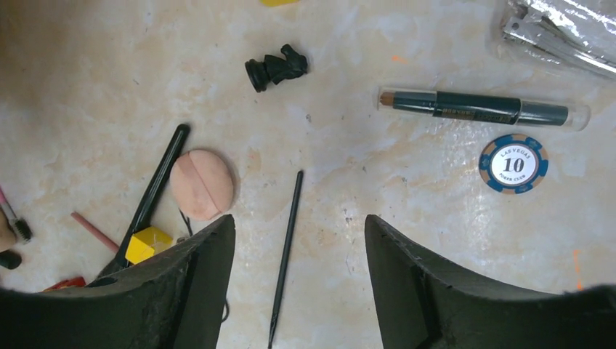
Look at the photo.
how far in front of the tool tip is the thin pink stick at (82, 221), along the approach 88 mm
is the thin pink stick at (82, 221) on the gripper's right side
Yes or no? No
